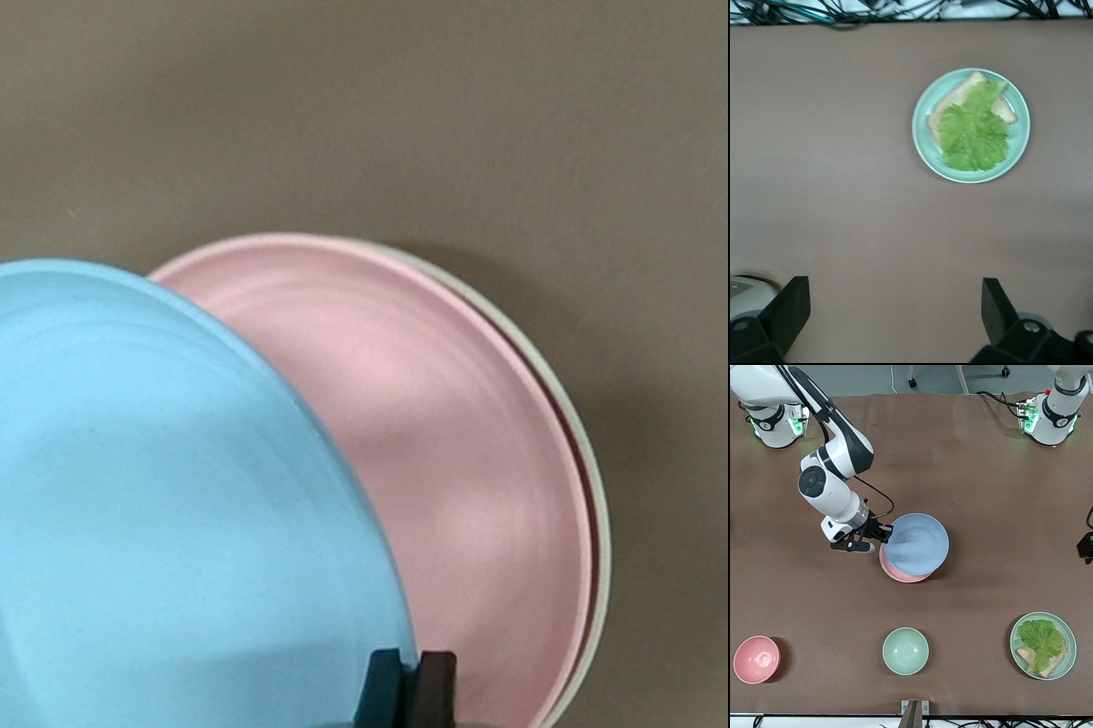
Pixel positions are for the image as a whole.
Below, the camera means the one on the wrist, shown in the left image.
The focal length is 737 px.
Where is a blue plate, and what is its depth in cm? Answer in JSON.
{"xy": [95, 554], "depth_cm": 18.4}
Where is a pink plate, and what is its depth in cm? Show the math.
Location: (457, 482)
Edges: (291, 236), (588, 664)
Apparent span = √((588 - 291)² + (664 - 236)²) = 521 px
Real span ≈ 16.1 cm
Depth = focal length × real span / apparent span = 737 × 16.1 / 521 = 22.8 cm
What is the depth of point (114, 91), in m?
0.274
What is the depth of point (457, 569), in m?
0.241
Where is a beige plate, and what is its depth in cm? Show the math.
Location: (594, 539)
Edges: (290, 234), (589, 666)
Apparent span = √((589 - 290)² + (666 - 234)²) = 525 px
Real span ≈ 16.2 cm
Depth = focal length × real span / apparent span = 737 × 16.2 / 525 = 22.7 cm
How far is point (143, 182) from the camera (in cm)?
27.7
